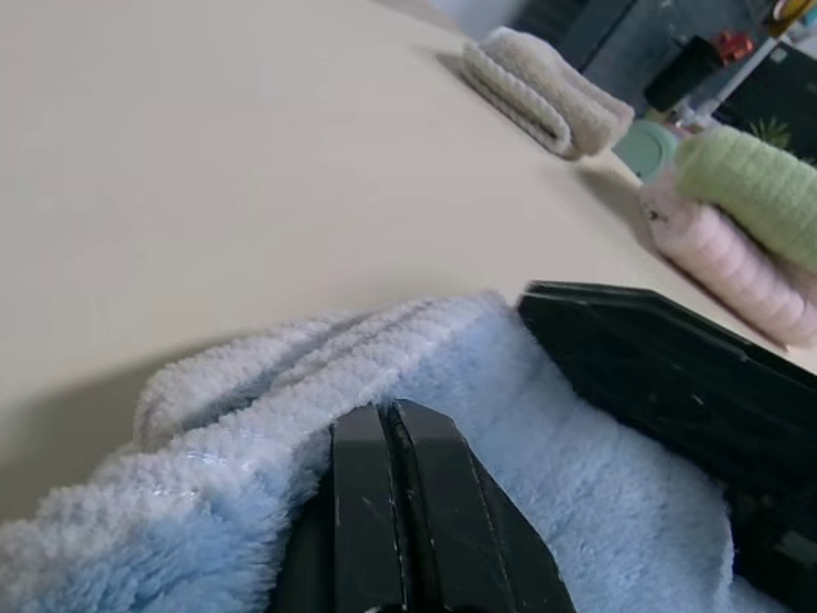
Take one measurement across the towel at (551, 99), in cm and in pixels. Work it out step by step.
Physical size ≈ 12.4 cm
Edge pixels: (479, 44), (611, 145)
Size in pixels = √((611 − 479)² + (145 − 44)²) = 166 px
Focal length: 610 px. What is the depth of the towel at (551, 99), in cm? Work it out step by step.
Distance = focal length × physical size ÷ size in pixels = 610 × 12.4 ÷ 166 = 45.6 cm
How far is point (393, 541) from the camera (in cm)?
6.2
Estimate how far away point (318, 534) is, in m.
0.067
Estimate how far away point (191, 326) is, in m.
0.121
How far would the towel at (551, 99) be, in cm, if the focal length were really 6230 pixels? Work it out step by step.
Distance = focal length × physical size ÷ size in pixels = 6230 × 12.4 ÷ 166 = 465.4 cm
